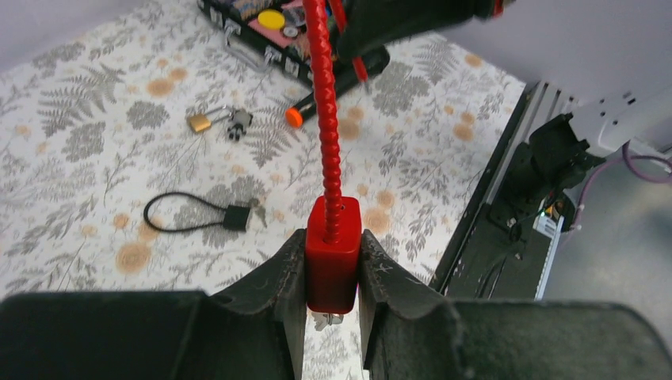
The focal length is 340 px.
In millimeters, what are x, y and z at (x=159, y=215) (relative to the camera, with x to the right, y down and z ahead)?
(-238, 30, 453)

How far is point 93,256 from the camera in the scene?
414 millimetres

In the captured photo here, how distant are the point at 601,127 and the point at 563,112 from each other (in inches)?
12.58

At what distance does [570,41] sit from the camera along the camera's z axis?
0.665m

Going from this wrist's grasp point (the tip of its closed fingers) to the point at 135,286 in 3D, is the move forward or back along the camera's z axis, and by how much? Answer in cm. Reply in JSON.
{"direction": "forward", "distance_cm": 25.7}

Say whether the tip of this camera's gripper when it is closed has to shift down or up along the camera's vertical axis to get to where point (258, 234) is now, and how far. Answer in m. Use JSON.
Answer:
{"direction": "down", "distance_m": 0.037}

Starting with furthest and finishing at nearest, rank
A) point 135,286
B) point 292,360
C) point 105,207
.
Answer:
point 105,207 > point 135,286 > point 292,360

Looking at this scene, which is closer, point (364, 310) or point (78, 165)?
point (364, 310)

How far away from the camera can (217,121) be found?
543mm

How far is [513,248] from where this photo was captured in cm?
52.0

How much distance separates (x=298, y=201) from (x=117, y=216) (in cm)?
23.9

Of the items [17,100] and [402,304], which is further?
[17,100]

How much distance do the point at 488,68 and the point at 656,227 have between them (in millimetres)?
431

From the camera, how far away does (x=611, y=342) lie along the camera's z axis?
3.1cm

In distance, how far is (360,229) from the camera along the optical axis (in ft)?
0.383

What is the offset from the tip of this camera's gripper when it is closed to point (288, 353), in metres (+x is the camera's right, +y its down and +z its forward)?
(-0.010, 0.020, -0.067)

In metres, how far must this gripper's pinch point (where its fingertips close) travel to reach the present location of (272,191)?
0.365

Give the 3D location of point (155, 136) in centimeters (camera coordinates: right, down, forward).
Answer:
(-27.4, -8.6, 51.0)

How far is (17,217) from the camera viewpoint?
1.381 ft

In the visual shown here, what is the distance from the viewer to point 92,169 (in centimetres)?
46.7

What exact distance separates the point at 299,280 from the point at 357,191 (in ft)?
1.402

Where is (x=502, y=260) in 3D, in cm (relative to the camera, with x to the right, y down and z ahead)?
(24.7, 10.1, 50.9)

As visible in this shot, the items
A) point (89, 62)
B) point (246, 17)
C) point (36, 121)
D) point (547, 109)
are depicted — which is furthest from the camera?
point (547, 109)

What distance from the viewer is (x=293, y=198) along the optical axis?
0.502 meters

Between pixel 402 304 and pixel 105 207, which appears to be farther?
pixel 105 207

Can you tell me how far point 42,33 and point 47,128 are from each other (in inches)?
7.13

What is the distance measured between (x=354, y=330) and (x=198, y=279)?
0.206 meters
